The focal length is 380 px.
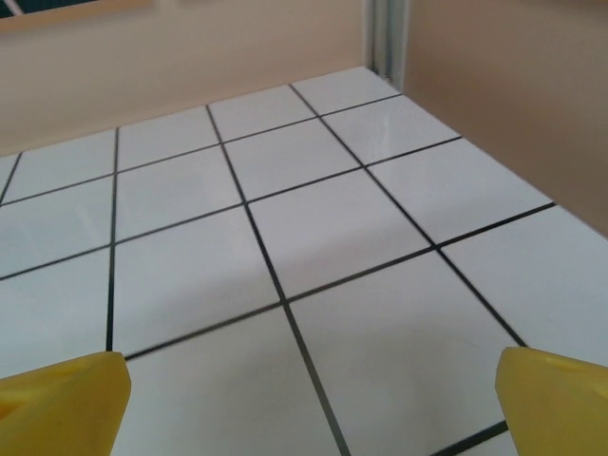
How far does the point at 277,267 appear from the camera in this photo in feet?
0.78

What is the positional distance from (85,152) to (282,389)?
0.33m

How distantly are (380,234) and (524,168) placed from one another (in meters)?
0.16

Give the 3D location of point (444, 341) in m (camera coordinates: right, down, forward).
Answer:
(0.071, 0.055, 0.188)

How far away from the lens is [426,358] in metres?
0.18

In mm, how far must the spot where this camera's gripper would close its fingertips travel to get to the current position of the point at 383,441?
91

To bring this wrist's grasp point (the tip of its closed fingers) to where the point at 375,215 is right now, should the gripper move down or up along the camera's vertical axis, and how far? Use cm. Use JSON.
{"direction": "up", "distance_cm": 4.6}

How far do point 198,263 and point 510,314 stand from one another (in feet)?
0.61

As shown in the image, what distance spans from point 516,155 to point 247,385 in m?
0.29

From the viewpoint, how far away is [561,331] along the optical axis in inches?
7.27

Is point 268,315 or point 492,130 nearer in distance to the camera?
point 268,315

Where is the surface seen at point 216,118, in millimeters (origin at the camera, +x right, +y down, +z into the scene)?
(-93, -121, 398)

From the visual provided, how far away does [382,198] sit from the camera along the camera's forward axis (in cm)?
27.4

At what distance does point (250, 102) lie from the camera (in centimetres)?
41.7

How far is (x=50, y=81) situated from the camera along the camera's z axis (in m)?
0.39

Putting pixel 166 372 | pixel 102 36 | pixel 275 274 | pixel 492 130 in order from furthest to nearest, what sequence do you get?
pixel 102 36
pixel 492 130
pixel 275 274
pixel 166 372

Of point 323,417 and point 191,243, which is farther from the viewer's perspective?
point 191,243

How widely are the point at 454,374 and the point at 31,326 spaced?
0.789ft

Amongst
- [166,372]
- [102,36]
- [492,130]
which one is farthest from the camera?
[102,36]

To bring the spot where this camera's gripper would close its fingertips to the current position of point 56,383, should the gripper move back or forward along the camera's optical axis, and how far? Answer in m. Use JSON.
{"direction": "back", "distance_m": 0.019}

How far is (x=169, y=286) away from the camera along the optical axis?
0.772ft

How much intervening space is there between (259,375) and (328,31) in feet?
1.39

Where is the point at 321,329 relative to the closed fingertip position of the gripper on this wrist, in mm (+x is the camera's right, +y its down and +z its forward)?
(8, 18, 108)

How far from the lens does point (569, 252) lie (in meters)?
0.22

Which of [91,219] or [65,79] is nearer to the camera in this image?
[91,219]

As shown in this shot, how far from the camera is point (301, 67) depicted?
1.549 feet

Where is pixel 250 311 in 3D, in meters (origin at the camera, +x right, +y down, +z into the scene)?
(-0.030, 0.045, 0.215)
